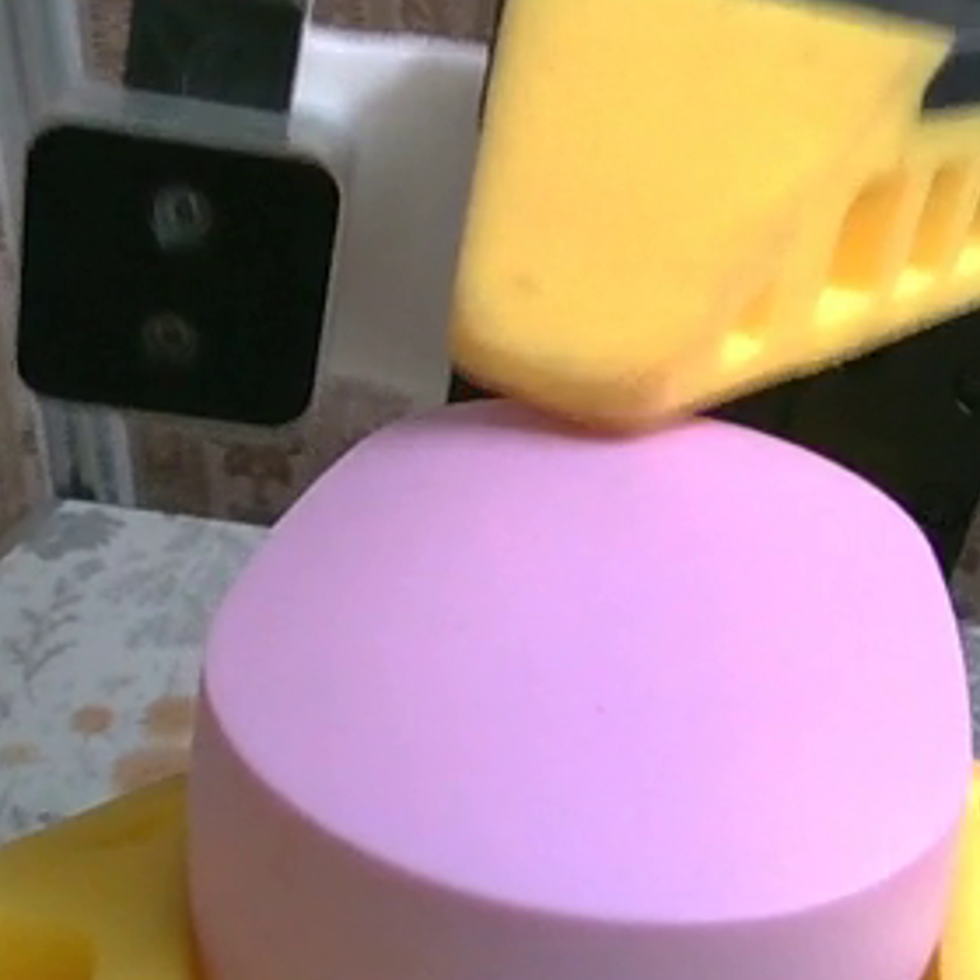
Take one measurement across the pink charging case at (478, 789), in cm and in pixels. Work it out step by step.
Real size ≈ 3.6 cm
Edge pixels: (190, 789), (964, 789)
Apparent size = 964 - 190 = 774 px
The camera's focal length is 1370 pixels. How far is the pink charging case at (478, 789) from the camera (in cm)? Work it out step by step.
Distance from the camera = focal length · real size / apparent size = 1370 · 3.6 / 774 = 6.4 cm
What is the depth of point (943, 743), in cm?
6.4
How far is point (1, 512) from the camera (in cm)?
83.7
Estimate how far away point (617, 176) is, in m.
0.09
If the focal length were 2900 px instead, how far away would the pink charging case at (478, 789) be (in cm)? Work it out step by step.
Distance from the camera = focal length · real size / apparent size = 2900 · 3.6 / 774 = 13.5 cm
